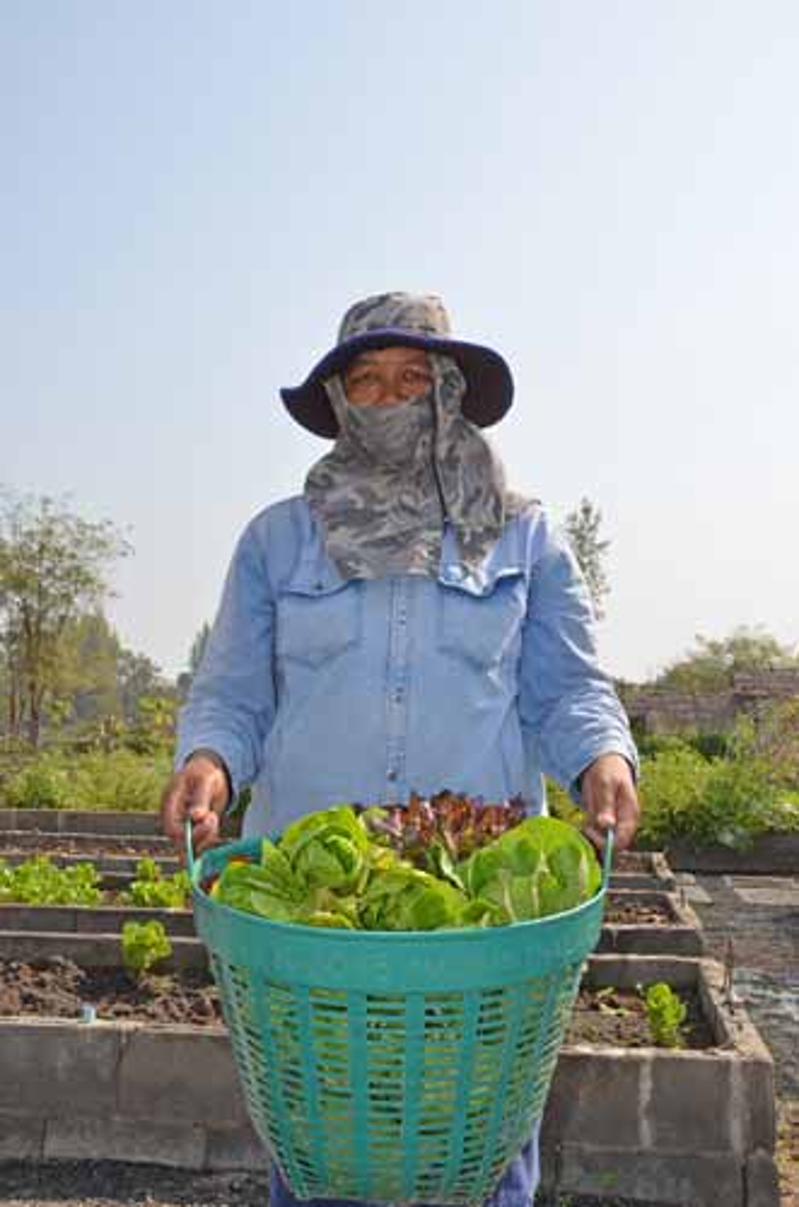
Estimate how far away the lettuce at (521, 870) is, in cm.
141.0
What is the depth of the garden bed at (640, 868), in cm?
637.5
